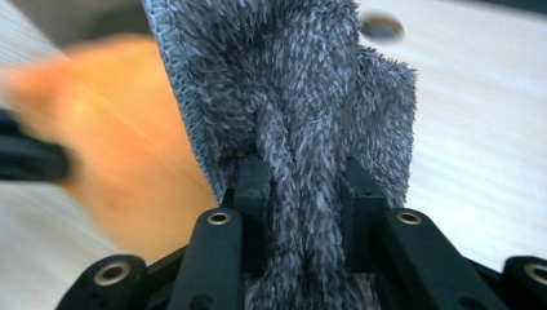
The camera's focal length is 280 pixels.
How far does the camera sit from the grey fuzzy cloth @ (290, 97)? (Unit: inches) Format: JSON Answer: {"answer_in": 3.6}
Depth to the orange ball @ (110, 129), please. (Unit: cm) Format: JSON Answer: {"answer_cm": 12.3}
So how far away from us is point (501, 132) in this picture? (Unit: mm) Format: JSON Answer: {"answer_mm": 235}
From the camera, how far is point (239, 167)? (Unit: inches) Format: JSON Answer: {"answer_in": 3.9}
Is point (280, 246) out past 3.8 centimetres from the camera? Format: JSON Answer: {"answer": true}
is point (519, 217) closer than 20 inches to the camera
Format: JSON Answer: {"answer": true}
